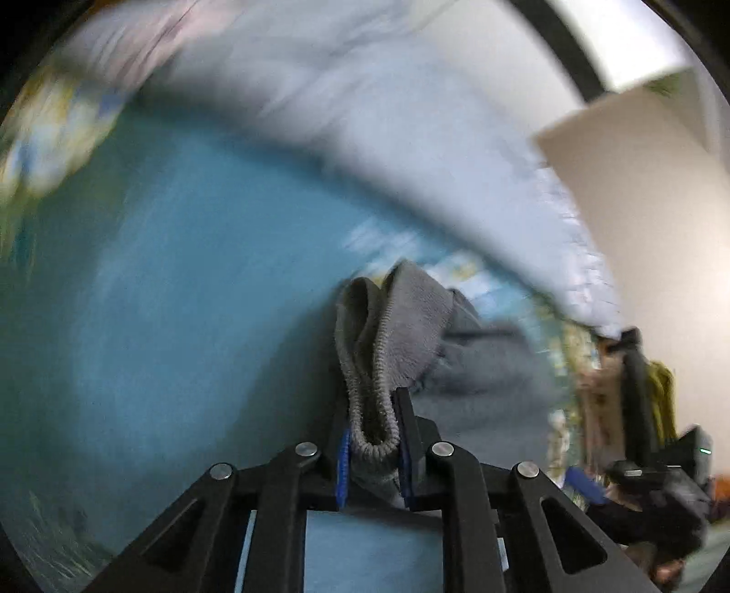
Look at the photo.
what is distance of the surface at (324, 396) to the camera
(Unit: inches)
7.1 in.
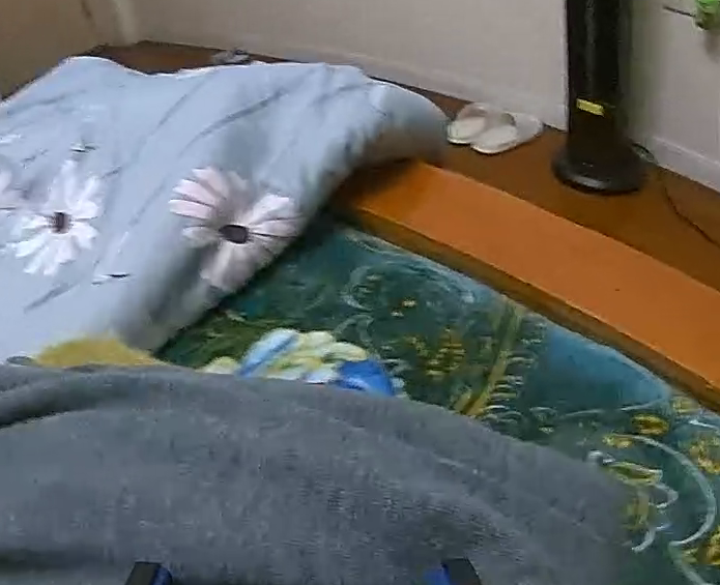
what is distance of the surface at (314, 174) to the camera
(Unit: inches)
27.4 in.
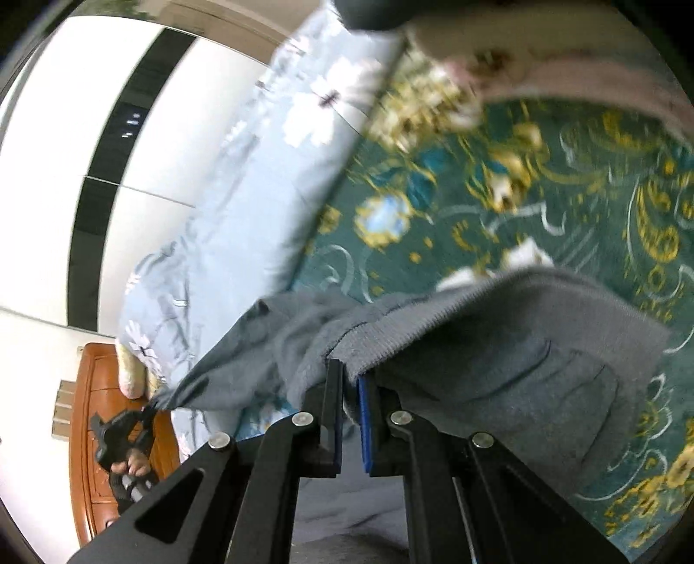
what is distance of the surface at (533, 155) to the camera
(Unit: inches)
6.5 in.
